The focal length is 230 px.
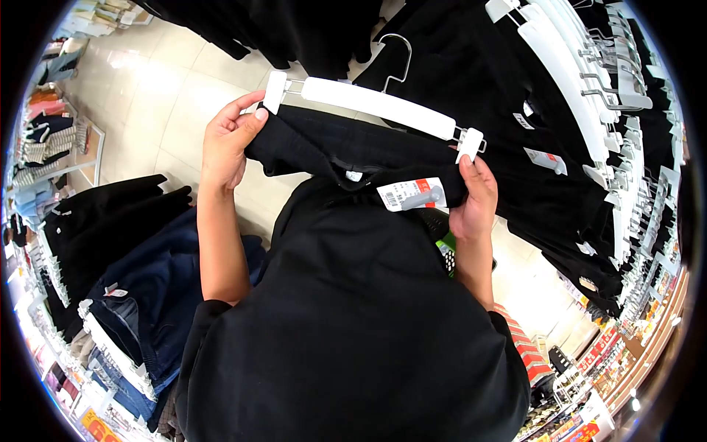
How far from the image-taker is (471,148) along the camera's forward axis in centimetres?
25.6

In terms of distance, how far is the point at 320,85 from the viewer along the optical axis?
0.251m

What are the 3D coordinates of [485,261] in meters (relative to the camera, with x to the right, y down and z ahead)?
(0.204, 0.068, 0.294)

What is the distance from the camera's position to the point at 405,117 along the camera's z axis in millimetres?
257

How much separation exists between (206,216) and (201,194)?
0.031 meters

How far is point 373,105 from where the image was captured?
10.08 inches

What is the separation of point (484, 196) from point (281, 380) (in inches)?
11.32

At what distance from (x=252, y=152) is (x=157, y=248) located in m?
0.748

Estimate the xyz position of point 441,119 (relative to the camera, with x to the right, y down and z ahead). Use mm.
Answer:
(116, -124, 254)

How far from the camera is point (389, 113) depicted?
0.257 metres

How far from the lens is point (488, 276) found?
1.016 ft

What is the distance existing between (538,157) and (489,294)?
0.817 ft

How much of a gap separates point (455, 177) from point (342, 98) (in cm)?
17.6

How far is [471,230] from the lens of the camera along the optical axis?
275 millimetres

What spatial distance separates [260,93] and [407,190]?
9.33 inches

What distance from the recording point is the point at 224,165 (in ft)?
0.792

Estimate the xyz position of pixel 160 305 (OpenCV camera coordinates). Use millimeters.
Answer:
(-566, 264, 456)

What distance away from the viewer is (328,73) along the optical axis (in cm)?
74.3
